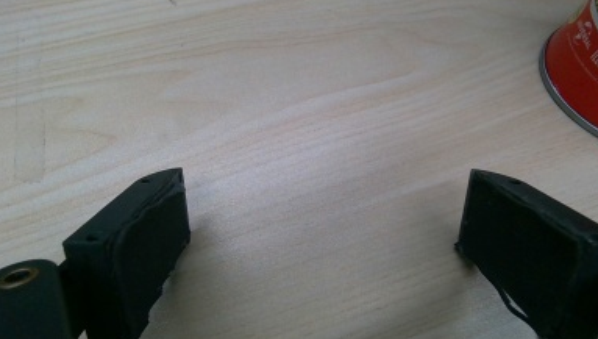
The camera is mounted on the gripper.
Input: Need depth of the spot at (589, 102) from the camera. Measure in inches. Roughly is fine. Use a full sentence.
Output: The range from the camera to the spot at (589, 102) is 5 in.
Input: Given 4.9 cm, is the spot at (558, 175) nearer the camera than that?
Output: Nope
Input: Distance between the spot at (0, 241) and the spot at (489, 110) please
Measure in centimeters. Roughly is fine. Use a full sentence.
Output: A string stretched from the spot at (0, 241) to the spot at (489, 110) would measure 17 cm.
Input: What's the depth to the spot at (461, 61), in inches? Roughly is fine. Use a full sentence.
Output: The distance from the camera to the spot at (461, 61) is 6 in.
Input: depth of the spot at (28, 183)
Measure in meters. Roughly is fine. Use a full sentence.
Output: The camera is separated from the spot at (28, 183) by 0.11 m.
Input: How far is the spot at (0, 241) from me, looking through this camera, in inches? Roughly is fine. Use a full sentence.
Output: The camera sees the spot at (0, 241) at a depth of 4 in.
